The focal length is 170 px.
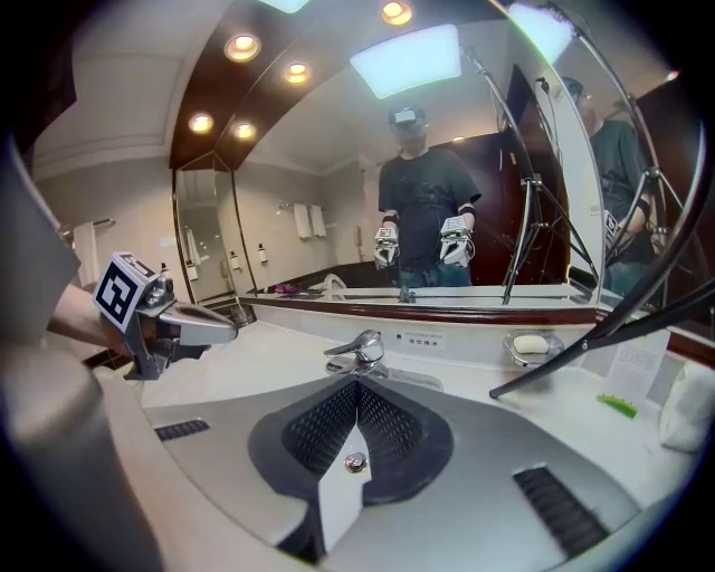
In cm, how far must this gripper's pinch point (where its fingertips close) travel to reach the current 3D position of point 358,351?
18.9

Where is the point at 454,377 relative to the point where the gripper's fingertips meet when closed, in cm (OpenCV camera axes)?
(19.5, 12.2, 18.2)

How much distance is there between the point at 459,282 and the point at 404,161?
683 millimetres

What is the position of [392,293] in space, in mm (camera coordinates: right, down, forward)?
(188, 24, 940)

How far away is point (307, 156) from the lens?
156.7 centimetres

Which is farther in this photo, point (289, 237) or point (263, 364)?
point (289, 237)

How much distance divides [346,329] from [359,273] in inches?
64.58

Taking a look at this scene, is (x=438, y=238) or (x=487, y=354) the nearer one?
(x=487, y=354)

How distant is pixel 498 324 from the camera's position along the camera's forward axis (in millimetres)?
255

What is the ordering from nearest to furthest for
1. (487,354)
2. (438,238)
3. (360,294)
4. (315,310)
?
(487,354) < (315,310) < (438,238) < (360,294)

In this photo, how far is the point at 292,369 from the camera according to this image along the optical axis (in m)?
0.409

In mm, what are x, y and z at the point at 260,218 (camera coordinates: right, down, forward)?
(-900, -647, 1352)

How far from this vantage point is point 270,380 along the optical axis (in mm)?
370

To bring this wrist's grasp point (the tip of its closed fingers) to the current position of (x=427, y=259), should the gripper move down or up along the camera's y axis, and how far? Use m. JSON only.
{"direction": "up", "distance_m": 0.204}

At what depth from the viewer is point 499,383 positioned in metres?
0.234

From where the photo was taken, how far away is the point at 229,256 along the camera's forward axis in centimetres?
116.5

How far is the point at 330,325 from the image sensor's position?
50.2cm

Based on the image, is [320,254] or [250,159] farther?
[320,254]

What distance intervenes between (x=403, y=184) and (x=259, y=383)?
3.281 feet

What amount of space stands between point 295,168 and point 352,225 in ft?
3.064

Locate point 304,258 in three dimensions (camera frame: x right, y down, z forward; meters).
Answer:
(-0.591, -0.327, 1.753)

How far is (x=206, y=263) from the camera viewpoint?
3.466 ft

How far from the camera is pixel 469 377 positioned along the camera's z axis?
0.276 m

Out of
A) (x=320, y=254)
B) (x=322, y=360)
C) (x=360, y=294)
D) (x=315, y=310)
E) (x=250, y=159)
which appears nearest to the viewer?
(x=322, y=360)

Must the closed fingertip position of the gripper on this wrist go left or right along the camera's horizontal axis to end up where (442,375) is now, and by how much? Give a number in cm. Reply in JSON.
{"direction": "right", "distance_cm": 17.6}

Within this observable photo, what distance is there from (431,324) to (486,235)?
122.3 cm

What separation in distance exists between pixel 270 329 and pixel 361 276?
1.482 metres
